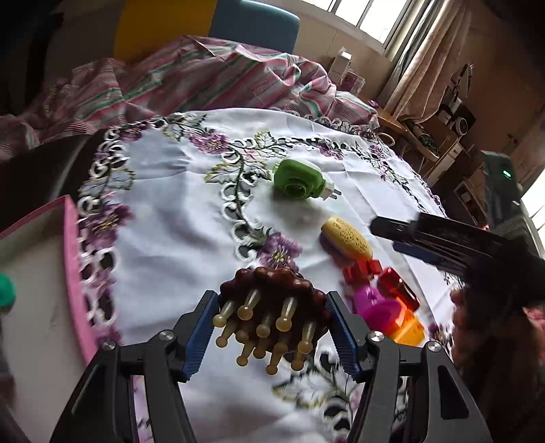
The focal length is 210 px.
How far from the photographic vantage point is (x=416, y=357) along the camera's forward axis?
57 mm

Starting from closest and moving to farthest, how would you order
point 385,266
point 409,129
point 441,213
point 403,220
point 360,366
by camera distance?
point 360,366 → point 385,266 → point 403,220 → point 441,213 → point 409,129

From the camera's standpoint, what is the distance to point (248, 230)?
22.6cm

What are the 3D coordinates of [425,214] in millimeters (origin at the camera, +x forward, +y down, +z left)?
(118, -17, -109)

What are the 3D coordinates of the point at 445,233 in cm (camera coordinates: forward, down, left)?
(10.2, -0.3, -11.5)

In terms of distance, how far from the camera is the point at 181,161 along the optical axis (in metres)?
0.250

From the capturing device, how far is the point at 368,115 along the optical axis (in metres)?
0.501

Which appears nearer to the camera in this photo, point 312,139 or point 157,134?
point 157,134

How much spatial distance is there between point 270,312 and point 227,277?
0.092m

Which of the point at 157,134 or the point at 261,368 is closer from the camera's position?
the point at 261,368

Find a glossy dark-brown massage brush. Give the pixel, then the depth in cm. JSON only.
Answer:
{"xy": [273, 300], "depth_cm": 10.4}

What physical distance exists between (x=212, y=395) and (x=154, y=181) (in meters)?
0.233

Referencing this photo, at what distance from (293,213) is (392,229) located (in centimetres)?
12.9

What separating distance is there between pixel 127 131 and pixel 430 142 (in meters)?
1.833

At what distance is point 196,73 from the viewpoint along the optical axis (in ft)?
1.282

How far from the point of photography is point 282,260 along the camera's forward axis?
0.217 m

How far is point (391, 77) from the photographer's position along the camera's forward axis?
1.023 metres

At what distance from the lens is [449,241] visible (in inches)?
3.88
